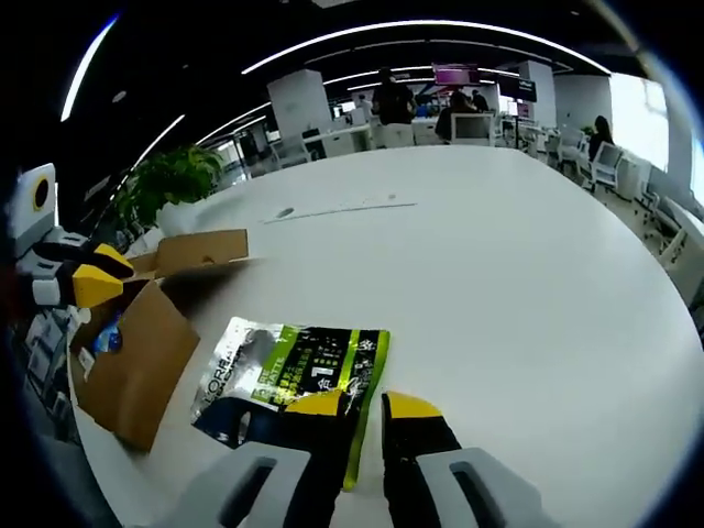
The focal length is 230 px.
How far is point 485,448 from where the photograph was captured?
0.096 m

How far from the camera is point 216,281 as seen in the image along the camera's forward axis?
0.980 ft

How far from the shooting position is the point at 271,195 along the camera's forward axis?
59.5 centimetres

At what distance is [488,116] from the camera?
1591mm

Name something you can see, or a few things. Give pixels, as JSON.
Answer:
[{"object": "box", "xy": [127, 358]}, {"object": "potted plant", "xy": [171, 176]}]

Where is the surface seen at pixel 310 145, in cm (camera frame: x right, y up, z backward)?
(-74.3, 198.1, -288.6)

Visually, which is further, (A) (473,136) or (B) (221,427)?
(A) (473,136)

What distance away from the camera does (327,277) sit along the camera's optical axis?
247mm

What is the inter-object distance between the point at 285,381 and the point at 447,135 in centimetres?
256.8

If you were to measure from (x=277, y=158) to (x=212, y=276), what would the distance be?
3192mm

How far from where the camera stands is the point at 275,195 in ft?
1.915

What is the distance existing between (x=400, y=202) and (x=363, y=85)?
20.291ft

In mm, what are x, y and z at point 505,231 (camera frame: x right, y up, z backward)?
(181, 65, -249)

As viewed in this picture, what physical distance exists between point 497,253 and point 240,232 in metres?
0.318

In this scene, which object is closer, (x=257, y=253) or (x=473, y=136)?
(x=257, y=253)

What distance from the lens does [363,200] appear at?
1.301 ft

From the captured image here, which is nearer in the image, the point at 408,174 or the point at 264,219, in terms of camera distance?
the point at 264,219

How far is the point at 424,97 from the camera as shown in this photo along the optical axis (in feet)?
12.313
